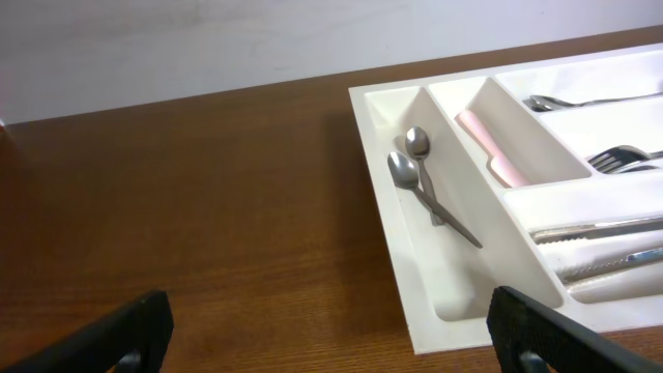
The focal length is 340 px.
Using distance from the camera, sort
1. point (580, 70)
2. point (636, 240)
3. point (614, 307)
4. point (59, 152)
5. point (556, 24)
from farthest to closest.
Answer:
point (556, 24), point (59, 152), point (580, 70), point (636, 240), point (614, 307)

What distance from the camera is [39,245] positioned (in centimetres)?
35.0

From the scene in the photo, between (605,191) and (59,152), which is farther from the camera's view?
(59,152)

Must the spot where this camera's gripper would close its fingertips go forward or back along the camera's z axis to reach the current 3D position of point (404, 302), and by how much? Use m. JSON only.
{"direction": "forward", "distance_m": 0.102}

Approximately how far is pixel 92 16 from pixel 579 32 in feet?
2.640

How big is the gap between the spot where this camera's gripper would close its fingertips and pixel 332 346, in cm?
16.0

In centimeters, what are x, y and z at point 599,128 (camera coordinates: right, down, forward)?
(27.4, -6.0, 34.2)

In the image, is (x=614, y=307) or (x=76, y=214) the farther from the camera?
(x=76, y=214)

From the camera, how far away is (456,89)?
0.415 m

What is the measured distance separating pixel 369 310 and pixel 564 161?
8.45 inches

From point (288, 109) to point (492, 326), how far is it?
463mm

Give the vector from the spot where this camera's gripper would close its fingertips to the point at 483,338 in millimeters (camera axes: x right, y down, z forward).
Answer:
(81, 47, 83)

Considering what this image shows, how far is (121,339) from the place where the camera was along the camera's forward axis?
7.4 cm

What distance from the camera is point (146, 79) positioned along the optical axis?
1.892 feet

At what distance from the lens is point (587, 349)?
0.060 m

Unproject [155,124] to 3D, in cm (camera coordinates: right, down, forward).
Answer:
(-28.1, -9.9, 53.1)

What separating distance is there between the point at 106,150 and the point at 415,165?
0.438m

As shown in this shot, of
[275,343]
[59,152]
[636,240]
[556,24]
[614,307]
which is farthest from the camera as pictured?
[556,24]

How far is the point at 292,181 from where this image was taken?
0.379 m

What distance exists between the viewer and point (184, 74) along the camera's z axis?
22.77 inches

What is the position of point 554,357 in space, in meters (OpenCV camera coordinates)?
(0.046, 0.035, 0.069)

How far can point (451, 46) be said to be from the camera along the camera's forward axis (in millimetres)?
583

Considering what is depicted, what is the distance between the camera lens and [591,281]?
9.45 inches

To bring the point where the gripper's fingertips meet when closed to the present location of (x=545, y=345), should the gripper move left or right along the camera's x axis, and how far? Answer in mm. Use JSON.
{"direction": "right", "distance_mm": 47}

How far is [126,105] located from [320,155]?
419 millimetres

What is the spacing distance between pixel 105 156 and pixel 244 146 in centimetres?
20.8

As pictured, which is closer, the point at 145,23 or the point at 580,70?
the point at 580,70
